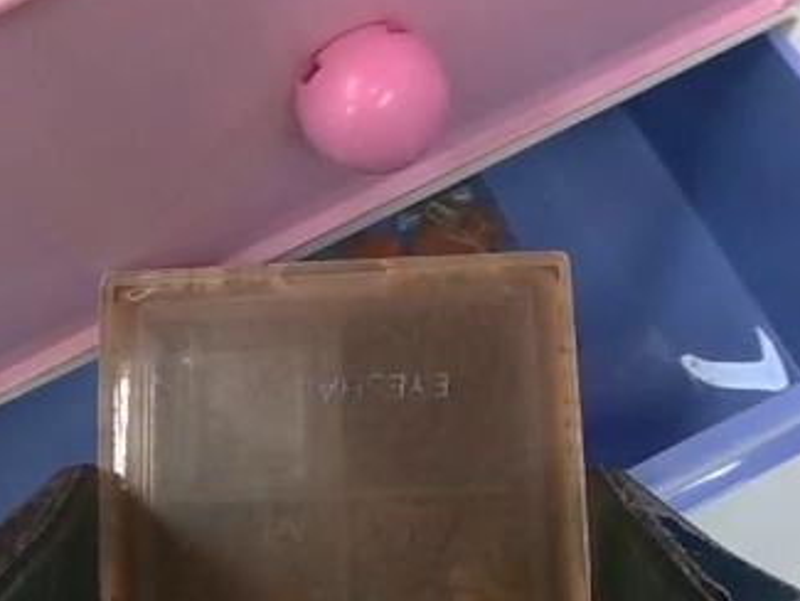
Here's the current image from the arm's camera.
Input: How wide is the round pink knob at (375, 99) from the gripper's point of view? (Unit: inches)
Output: My estimate is 0.8 inches.
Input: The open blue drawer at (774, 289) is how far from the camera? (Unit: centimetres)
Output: I'd say 22.5 centimetres.
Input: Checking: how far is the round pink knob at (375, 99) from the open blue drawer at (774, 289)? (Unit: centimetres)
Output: It comes to 12.8 centimetres.
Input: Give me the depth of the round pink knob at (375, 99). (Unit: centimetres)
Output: 13.2 centimetres, roughly.
